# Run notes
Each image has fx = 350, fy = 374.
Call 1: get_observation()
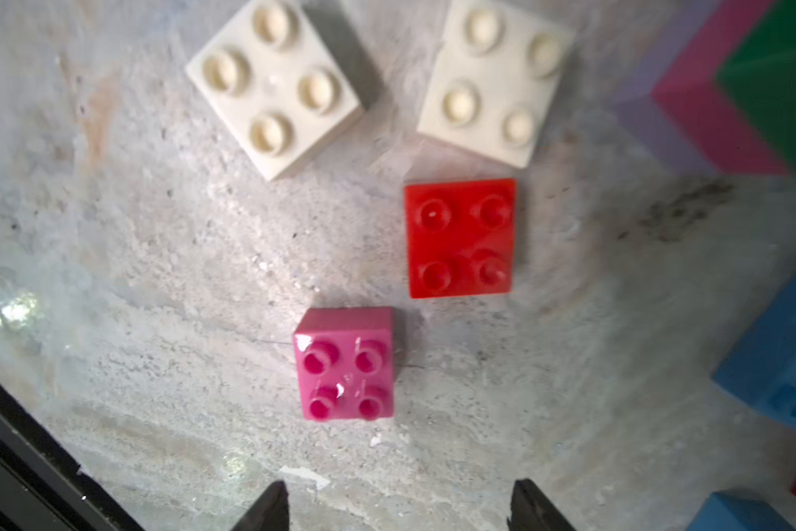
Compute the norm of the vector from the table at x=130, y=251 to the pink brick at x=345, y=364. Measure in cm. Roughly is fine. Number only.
8
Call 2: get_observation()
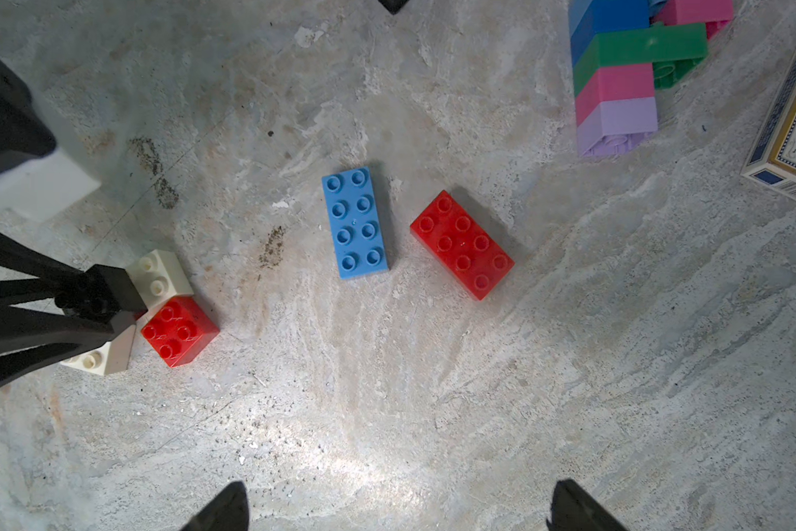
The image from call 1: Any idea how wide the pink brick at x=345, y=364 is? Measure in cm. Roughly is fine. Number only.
3
